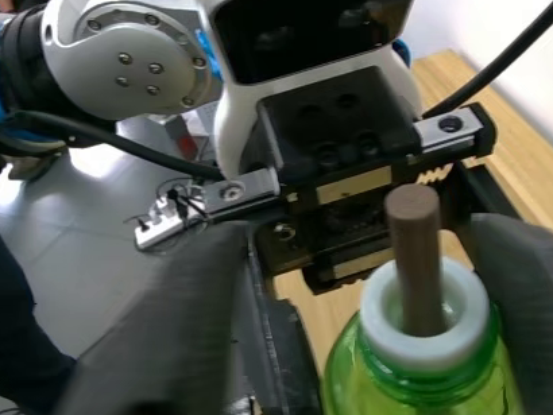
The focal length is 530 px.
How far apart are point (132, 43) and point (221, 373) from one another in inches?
6.48

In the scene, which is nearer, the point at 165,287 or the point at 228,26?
the point at 165,287

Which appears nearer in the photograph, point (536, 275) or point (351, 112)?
point (536, 275)

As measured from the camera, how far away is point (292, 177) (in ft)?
0.398

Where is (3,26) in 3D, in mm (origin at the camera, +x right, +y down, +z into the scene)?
(-123, -82, 242)

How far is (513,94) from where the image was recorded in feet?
1.776

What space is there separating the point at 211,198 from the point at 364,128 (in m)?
0.040

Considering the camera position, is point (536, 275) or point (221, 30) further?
point (221, 30)

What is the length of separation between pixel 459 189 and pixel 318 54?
1.93 inches

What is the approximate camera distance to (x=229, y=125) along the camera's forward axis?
5.74 inches

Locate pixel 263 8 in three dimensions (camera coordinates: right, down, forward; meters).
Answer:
(-0.002, -0.038, 0.100)

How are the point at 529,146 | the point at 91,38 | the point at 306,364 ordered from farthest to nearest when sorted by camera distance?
the point at 529,146, the point at 91,38, the point at 306,364

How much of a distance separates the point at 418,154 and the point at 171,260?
2.59 inches

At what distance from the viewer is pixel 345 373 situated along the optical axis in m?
0.099

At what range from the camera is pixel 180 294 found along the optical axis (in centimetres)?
7.5

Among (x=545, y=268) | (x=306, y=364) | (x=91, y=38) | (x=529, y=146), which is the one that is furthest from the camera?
(x=529, y=146)

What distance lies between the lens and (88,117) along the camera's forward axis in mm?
251

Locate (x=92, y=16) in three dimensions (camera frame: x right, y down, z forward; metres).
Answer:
(-0.070, -0.073, 0.204)

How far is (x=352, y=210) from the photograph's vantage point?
134 millimetres

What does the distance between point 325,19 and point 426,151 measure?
39 millimetres

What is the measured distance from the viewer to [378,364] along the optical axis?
0.085m

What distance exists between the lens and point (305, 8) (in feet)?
0.342

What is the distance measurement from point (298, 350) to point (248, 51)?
65 millimetres
